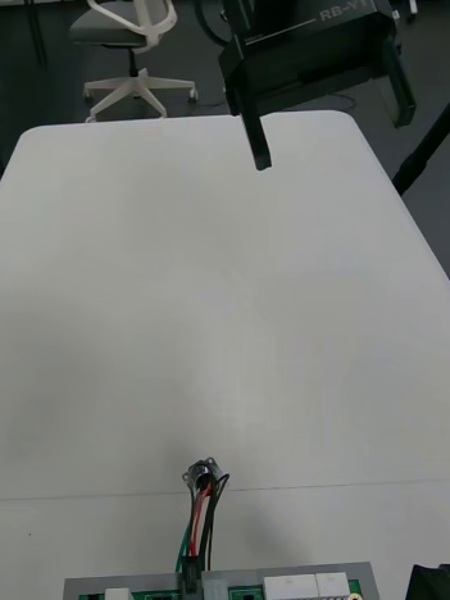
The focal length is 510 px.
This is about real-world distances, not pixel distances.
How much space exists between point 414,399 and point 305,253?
0.948 ft

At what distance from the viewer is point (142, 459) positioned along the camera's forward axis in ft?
1.729

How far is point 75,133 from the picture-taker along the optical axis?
3.652 ft

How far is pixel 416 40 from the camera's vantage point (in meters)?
3.765

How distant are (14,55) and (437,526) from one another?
4.115m

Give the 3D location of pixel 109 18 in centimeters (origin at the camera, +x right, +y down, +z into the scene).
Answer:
(-55.0, -133.6, 243.8)

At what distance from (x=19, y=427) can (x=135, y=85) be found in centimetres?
274.1

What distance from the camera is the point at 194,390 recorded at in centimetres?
59.5

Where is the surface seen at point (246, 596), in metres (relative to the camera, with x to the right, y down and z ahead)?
(0.013, 0.177, 0.289)

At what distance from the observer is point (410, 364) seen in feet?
2.059

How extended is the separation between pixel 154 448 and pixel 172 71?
3.249m

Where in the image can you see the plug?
(190, 590)

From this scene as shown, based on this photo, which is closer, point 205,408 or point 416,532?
point 416,532

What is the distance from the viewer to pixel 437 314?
69.3cm

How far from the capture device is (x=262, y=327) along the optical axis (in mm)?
672

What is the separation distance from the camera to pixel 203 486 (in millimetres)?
364

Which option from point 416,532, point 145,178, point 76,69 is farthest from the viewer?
point 76,69

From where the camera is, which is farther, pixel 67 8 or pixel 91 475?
pixel 67 8
